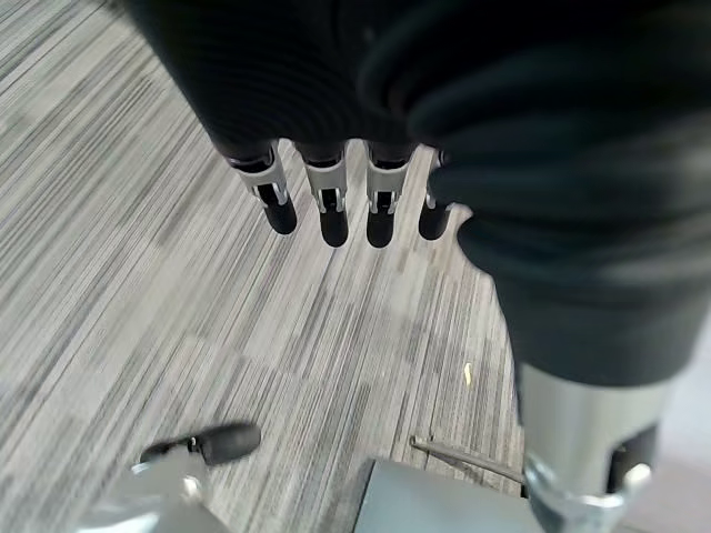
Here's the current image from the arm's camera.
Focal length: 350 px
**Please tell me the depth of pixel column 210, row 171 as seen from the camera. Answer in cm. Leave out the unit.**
70.6

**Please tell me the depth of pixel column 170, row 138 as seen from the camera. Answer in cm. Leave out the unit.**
68.0

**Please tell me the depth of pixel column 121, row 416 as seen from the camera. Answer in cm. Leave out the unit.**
53.0

